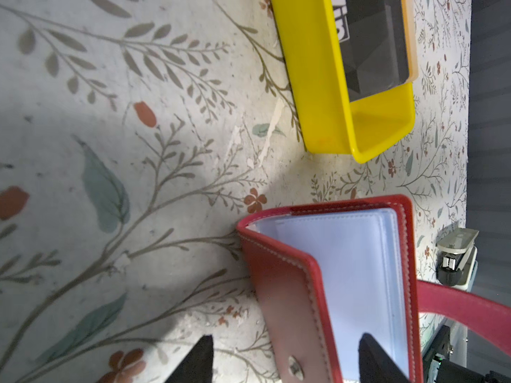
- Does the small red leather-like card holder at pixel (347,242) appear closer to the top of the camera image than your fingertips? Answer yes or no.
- Yes
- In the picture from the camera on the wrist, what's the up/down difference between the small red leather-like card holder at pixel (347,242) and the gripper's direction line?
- 1.0 inches up
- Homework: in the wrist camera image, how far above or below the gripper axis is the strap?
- 0.2 inches up
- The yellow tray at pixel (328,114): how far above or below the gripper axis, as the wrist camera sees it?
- 2.9 inches up
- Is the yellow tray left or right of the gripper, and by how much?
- 1.0 inches to the right
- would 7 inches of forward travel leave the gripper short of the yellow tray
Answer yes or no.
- No
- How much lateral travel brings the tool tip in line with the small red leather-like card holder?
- 1.2 inches to the right
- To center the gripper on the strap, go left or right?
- Right
